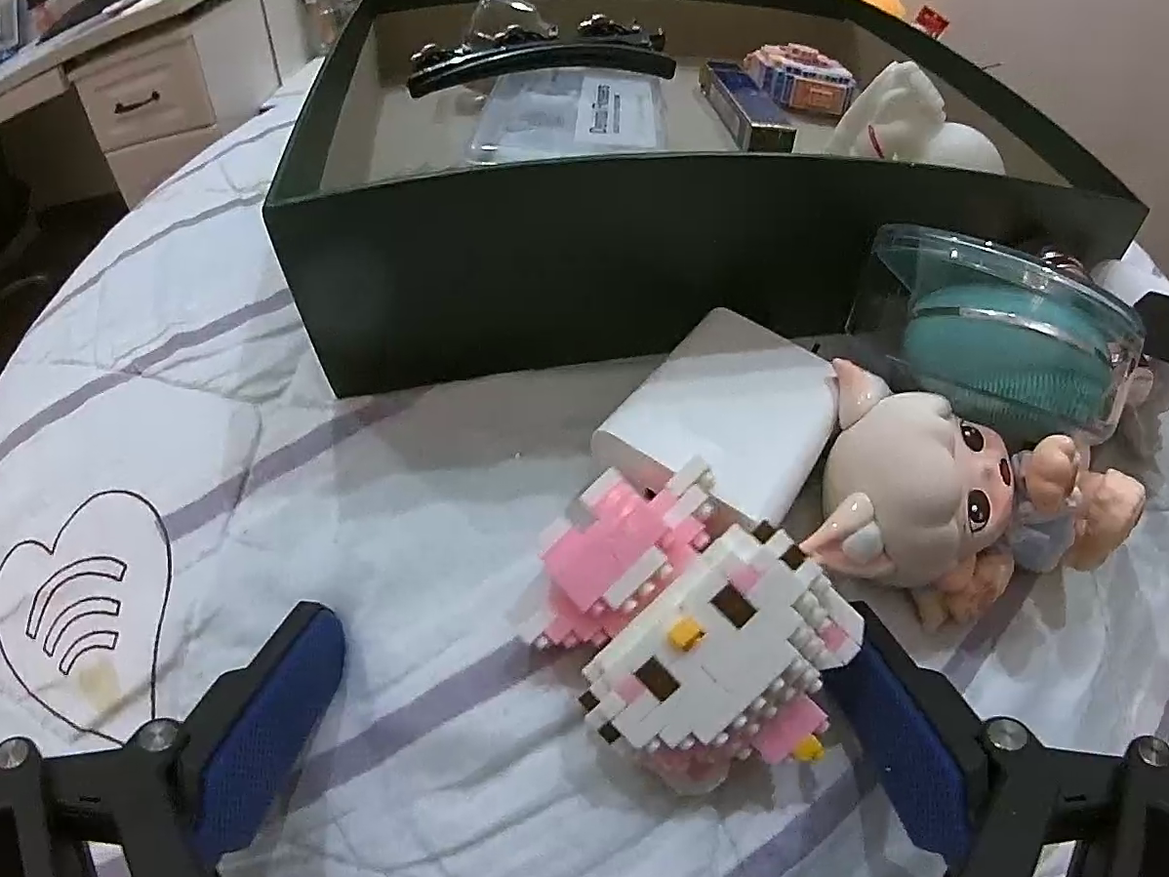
Prompt: If the image were rotated 180 degrees, which side of the plastic pouch would the doll be on, left or right?
Response: left

Prompt: With sorted(objs, key=lambda o: -o.x), would the doll appear after or before a detection at the image's centre column?
Response: before

Prompt: Does `assert z(the hair clip) >= z(the doll)` pass, with z the distance along the camera's optical axis?
Response: yes

Prompt: In a nearest-first ordering of the doll and the hair clip by distance from the camera, would placing the hair clip second be correct or wrong?
Response: correct

